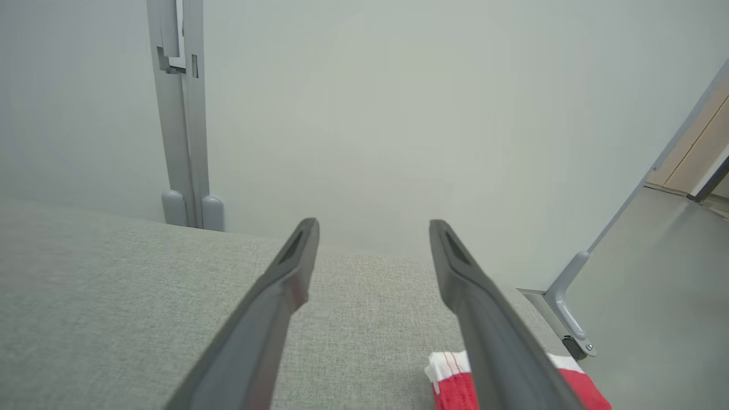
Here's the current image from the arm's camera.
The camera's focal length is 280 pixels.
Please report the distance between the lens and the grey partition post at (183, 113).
Estimated at 19.2 inches.
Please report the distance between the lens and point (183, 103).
Estimated at 18.9 inches.
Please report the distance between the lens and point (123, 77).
Estimated at 17.8 inches.
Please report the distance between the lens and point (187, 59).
Estimated at 17.7 inches.
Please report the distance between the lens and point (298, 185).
Estimated at 22.4 inches.
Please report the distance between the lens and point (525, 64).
Estimated at 19.1 inches.
